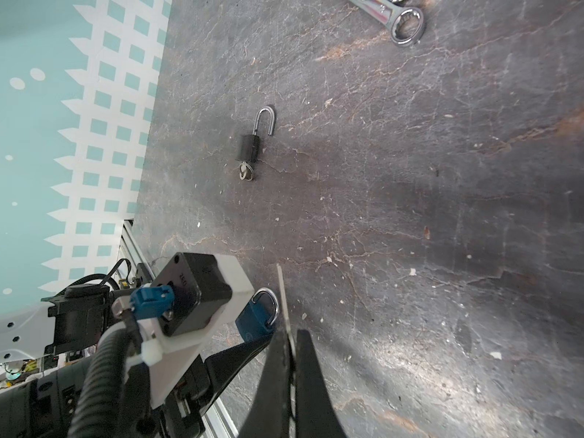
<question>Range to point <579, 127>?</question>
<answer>11.0 cm.</answer>
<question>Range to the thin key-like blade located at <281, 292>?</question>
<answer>22.8 cm.</answer>
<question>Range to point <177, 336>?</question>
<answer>13.7 cm.</answer>
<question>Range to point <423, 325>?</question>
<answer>15.2 cm.</answer>
